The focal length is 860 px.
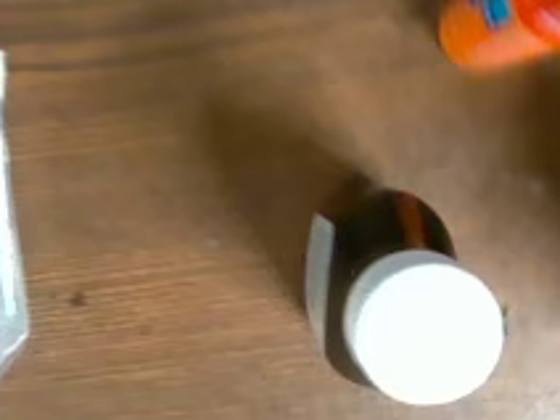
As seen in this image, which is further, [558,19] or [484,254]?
[484,254]

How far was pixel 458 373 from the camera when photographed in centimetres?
17.5

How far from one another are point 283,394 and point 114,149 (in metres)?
0.10

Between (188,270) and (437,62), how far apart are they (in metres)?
0.10

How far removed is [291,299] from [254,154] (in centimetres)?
4.9

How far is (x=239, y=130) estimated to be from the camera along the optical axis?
0.28 metres

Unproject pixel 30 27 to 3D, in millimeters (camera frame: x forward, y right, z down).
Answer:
(273, -81, -59)

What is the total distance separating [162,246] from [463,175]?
0.330ft

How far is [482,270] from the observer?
0.936ft

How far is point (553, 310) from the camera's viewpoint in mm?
287

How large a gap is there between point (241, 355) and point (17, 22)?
0.13 m

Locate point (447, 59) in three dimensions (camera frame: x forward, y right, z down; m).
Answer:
(0.280, 0.053, -0.048)

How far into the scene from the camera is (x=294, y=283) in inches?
11.13

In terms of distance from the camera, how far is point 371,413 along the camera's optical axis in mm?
287

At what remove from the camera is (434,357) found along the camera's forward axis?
0.572 feet

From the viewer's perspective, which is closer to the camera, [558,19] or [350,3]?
[558,19]

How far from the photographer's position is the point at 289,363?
0.28 m

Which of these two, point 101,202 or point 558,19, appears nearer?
point 558,19

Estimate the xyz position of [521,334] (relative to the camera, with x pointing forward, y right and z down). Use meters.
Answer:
(0.287, 0.079, 0.041)

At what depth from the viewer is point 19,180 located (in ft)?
0.91

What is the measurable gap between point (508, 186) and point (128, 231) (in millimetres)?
124
